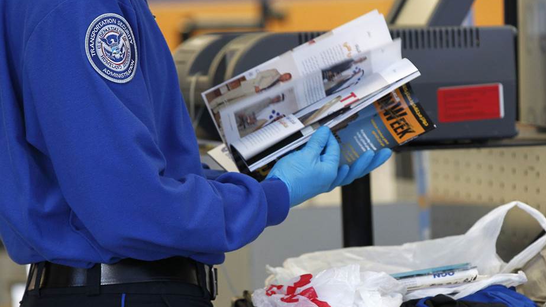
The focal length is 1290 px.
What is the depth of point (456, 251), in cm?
197.2
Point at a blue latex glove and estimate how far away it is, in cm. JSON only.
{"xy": [311, 168], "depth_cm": 171.0}
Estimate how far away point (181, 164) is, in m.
1.596
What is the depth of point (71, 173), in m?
1.470
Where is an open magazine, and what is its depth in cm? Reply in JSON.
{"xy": [319, 97], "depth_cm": 182.4}
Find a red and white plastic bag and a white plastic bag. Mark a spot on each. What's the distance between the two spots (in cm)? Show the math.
Red and white plastic bag: at (333, 298), depth ≈ 171.6 cm
White plastic bag: at (433, 255), depth ≈ 200.3 cm
Difference in the image plane ≈ 15.7 cm
Depth difference = 200.3 − 171.6 = 28.7 cm
Distance = √(difference in the image plane² + depth difference²) = √(15.7² + 28.7²) = 32.7 cm
